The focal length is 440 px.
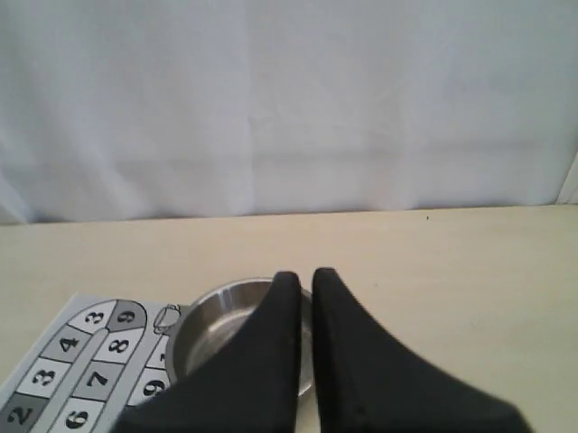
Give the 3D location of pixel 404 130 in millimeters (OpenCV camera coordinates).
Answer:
(165, -97, 635)

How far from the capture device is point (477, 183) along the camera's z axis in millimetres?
681

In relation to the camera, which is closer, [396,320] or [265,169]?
[396,320]

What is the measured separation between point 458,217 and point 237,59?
400 mm

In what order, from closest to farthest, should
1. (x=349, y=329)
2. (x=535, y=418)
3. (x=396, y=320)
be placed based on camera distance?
1. (x=349, y=329)
2. (x=535, y=418)
3. (x=396, y=320)

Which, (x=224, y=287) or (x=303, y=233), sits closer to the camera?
(x=224, y=287)

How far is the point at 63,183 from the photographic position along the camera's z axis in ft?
2.392

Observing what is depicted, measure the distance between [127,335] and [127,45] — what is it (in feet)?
1.216

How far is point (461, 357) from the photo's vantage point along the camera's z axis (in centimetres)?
48.5

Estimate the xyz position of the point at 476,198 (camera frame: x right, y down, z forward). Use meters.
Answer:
(0.293, 0.001, 0.697)

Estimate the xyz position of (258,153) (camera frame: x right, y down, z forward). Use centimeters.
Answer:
(-4.4, -6.7, 67.2)

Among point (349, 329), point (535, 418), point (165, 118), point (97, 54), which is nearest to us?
point (349, 329)

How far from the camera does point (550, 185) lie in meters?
0.675

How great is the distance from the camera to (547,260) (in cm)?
59.3

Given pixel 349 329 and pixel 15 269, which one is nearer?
pixel 349 329

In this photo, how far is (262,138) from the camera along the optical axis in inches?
25.84

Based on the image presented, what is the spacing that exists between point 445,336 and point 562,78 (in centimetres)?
36.5

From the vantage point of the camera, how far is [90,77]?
615mm

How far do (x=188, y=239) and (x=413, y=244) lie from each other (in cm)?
34.3

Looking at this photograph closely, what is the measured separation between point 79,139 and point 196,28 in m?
0.259

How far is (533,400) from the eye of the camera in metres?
0.439

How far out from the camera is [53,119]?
2.160ft

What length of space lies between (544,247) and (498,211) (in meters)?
0.091
